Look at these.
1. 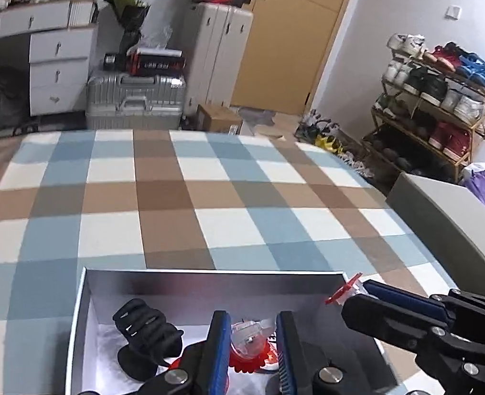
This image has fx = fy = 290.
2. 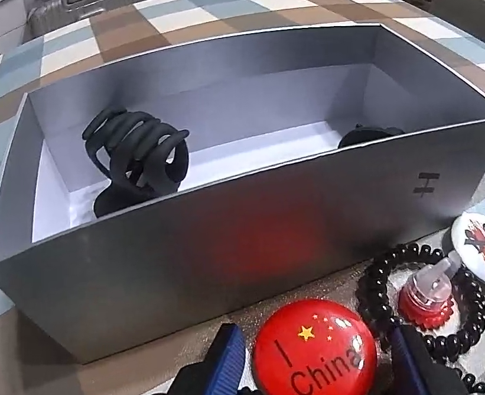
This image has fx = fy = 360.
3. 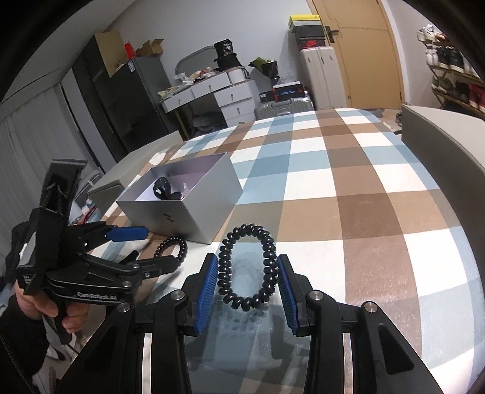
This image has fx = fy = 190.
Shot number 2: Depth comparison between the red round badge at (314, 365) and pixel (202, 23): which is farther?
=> Pixel (202, 23)
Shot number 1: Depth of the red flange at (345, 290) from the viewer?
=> 13.3 cm
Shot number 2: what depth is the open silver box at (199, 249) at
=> 10.1 cm
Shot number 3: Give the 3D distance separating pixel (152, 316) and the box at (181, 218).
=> 13.2 cm
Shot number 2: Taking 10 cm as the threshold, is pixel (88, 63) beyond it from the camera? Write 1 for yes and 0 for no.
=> 1
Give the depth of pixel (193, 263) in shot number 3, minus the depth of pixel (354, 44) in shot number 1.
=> -180.4 cm
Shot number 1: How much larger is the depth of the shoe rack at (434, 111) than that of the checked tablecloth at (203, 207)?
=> 98.6 cm
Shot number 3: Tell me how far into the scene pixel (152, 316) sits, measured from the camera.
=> 6.4 cm
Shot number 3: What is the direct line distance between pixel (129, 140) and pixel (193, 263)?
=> 257.7 cm
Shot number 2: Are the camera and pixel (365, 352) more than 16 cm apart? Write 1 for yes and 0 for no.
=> 0
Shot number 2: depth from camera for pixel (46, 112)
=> 14.9 cm
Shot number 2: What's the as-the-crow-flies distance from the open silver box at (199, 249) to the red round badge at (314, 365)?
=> 5.4 cm
